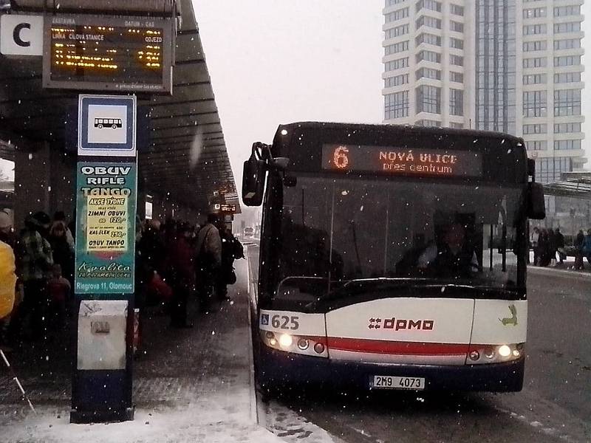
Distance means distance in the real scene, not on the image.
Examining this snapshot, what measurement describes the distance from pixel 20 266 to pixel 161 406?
387 centimetres

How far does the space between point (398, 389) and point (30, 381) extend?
3.88m

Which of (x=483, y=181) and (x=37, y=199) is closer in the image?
(x=483, y=181)

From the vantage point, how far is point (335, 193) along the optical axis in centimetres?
649

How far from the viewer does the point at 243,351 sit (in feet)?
30.1

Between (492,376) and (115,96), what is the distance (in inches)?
168

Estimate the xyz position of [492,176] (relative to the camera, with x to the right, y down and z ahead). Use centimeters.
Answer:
(191, -43, 663)

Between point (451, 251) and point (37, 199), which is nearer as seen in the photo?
point (451, 251)

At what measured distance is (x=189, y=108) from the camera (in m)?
13.3

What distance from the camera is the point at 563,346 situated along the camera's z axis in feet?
35.8

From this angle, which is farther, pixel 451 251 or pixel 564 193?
pixel 564 193

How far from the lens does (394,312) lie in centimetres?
623

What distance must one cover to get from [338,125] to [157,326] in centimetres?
587

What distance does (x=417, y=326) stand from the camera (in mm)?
6281

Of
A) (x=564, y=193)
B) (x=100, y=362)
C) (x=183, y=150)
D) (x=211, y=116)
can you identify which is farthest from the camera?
(x=564, y=193)

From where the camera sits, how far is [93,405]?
5727 millimetres

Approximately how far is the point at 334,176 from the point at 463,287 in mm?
1593

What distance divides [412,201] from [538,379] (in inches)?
136

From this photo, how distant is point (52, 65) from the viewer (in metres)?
5.85

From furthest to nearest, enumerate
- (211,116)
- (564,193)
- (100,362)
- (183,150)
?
(564,193) → (183,150) → (211,116) → (100,362)

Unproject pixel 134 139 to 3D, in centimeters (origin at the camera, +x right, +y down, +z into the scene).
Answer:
(-137, -70, 582)

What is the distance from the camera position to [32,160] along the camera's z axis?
16656mm

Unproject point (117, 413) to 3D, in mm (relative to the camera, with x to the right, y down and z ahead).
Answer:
(-1497, 1615, 5734)
